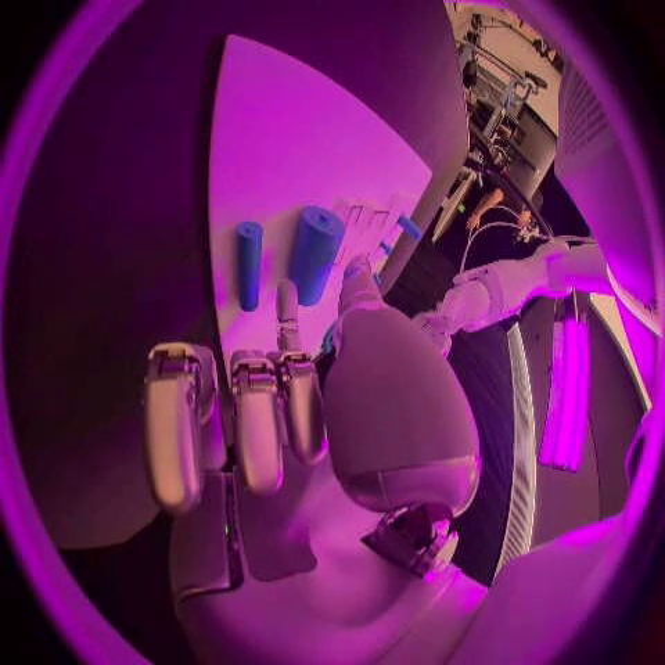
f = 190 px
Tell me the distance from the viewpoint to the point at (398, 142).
15.4 centimetres

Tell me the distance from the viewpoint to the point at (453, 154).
31.5 centimetres

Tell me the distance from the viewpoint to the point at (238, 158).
7.2 centimetres

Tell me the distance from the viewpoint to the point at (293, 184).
10.8 centimetres

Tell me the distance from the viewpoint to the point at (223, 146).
6.2 centimetres

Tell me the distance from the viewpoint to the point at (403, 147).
16.7 centimetres

